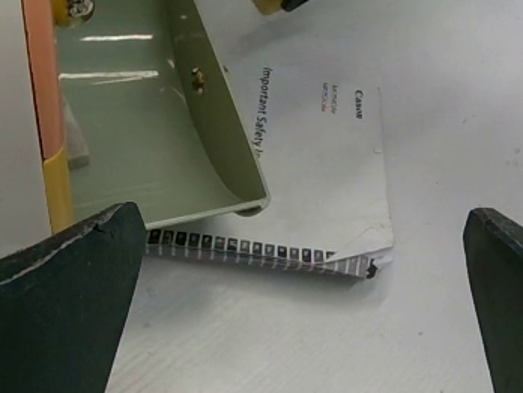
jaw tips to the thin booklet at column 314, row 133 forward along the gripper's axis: 215 millimeters
